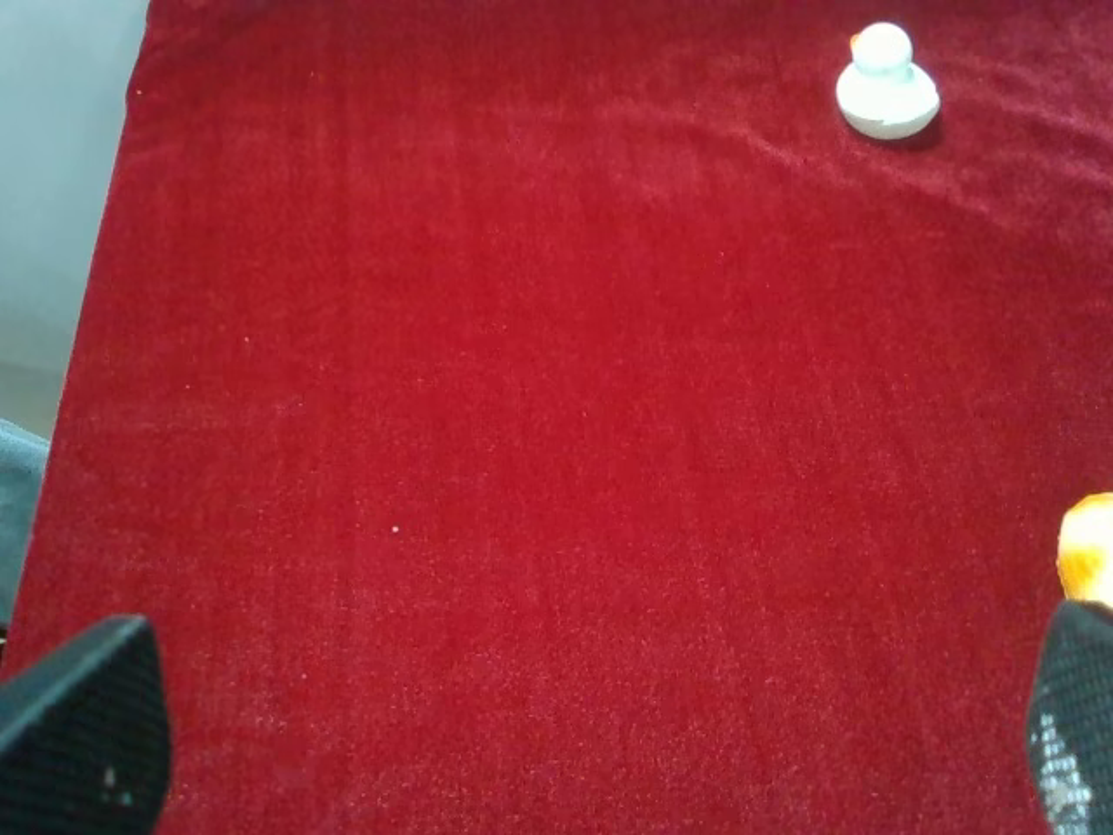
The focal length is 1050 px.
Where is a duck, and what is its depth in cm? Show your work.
Location: (887, 96)
Edge pixels: (854, 35), (909, 136)
Span in pixels = sqrt((909 - 854)^2 + (136 - 35)^2) = 115 px
Real span: about 5.8 cm
Distance = focal length * real span / span in pixels = 1050 * 5.8 / 115 = 53.0 cm
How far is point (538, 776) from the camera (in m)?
0.362
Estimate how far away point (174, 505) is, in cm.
42.4
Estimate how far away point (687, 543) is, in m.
0.405
